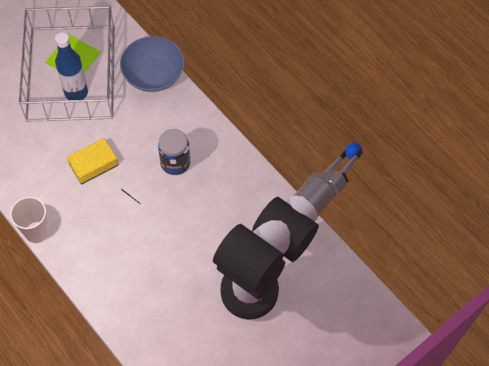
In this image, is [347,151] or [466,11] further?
[466,11]

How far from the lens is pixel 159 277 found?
7.079 ft

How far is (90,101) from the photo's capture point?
2.260 metres

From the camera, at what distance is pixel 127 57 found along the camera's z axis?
7.805ft

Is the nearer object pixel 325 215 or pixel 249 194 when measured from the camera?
pixel 249 194

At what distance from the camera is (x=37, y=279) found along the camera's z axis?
3069 mm

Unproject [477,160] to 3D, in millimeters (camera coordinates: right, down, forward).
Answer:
(809, -78, 3290)

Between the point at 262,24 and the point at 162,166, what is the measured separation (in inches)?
55.51

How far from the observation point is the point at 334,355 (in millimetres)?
2083

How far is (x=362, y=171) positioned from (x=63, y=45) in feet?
4.576

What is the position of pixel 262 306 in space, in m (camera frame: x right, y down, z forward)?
(0.040, 0.272, 2.095)

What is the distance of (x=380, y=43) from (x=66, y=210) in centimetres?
167.1

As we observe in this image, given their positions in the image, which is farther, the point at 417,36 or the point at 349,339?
the point at 417,36

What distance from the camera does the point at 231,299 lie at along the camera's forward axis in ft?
6.891

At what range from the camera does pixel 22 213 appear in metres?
2.154

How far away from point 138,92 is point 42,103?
0.249 meters

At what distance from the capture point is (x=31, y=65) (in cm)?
240.4
